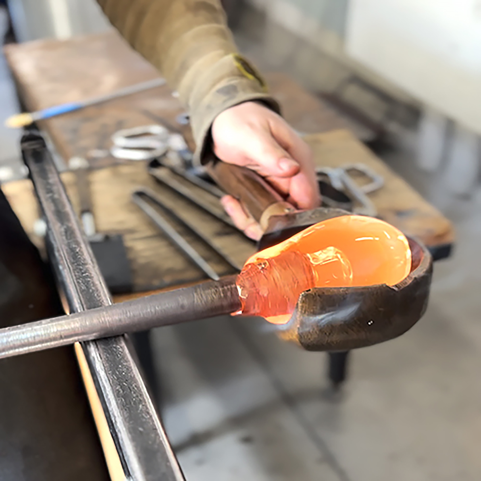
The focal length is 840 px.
In the real world, the longest dimension of the glowing orange glass at pixel x=323, y=264 is about 0.157 m.
Comparing how far the scissors at pixel x=145, y=142 and the metal tweezers at pixel x=175, y=234 are from the camera, the farther is the scissors.
Between the blue handled tool at pixel x=78, y=105 and the glowing orange glass at pixel x=323, y=264, the nearer to the camera turns out to be the glowing orange glass.
